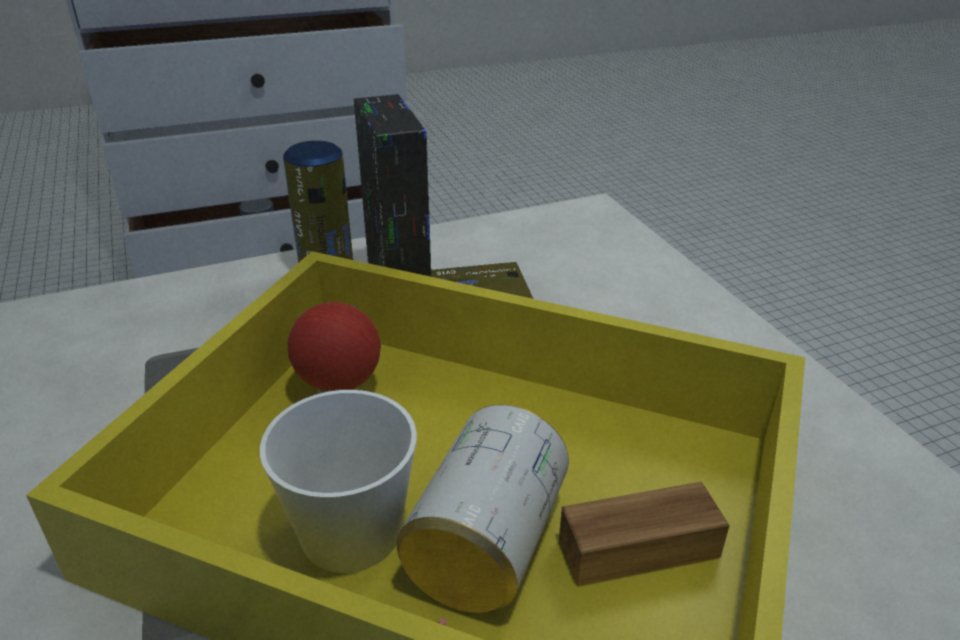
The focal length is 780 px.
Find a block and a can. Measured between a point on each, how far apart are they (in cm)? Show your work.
Block: pixel (641, 532), depth ≈ 46.7 cm
Can: pixel (318, 199), depth ≈ 70.0 cm
Offset across the image ≈ 33.8 cm
Depth offset = 70.0 - 46.7 = 23.3 cm
Total distance = sqrt(offset across the image^2 + depth offset^2) = sqrt(33.8^2 + 23.3^2) = 41.1 cm
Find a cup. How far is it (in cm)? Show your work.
Location: (337, 461)
Edges: (314, 395), (389, 552)
Size in the image = sqrt((389 - 314)^2 + (552 - 395)^2) = 174 px
Real size ≈ 10.8 cm
Depth = focal length * real size / size in the image = 780 * 10.8 / 174 = 48.4 cm
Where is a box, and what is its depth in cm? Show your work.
Location: (394, 184)
Edges: (388, 95), (403, 270)
Size in the image = sqrt((403 - 388)^2 + (270 - 95)^2) = 176 px
Real size ≈ 14.6 cm
Depth = focal length * real size / size in the image = 780 * 14.6 / 176 = 64.7 cm
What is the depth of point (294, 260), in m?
0.803
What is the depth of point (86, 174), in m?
2.583
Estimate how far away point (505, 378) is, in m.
0.640
